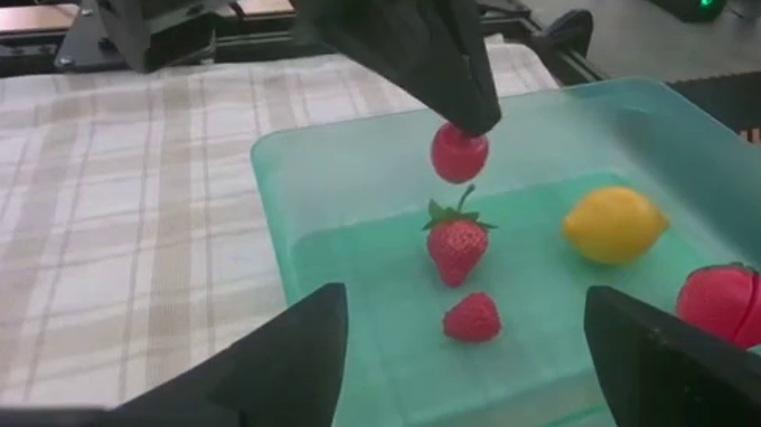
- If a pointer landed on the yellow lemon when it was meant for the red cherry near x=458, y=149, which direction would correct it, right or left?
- left
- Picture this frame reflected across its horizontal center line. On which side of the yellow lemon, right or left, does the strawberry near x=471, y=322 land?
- left
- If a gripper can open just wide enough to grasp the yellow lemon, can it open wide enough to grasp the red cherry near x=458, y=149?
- yes
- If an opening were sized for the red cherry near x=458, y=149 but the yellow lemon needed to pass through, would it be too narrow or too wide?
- too narrow
